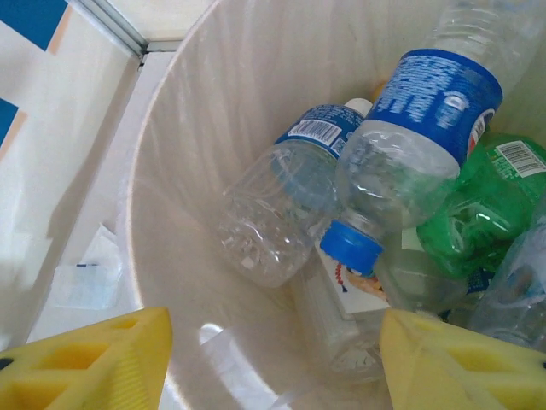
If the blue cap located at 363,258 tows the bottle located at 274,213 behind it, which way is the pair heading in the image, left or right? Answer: right
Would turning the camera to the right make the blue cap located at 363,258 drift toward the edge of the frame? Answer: no
